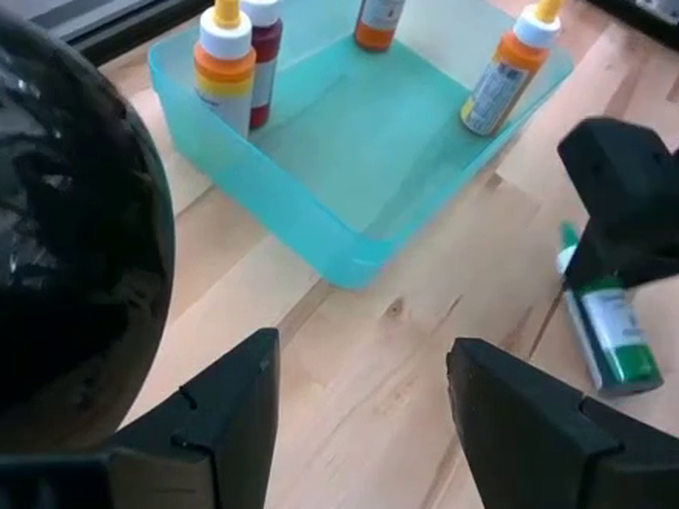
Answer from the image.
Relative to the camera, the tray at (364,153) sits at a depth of 371 mm.
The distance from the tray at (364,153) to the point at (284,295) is 135 mm.
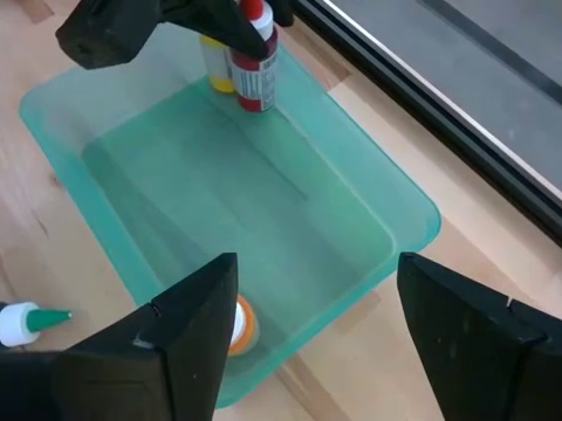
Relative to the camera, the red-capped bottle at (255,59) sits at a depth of 255 mm.
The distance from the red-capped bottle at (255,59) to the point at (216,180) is 109 mm.
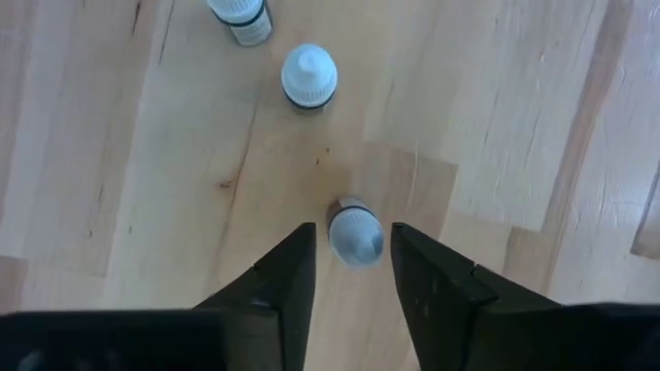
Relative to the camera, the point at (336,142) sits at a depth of 138 mm.
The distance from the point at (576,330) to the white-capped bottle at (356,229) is 68 mm.
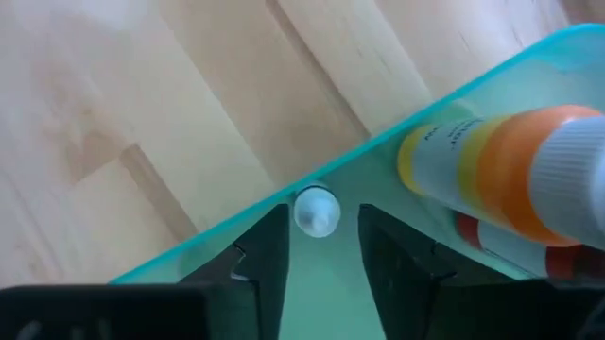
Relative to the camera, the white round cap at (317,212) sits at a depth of 108 mm.
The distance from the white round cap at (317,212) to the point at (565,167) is 69 mm.
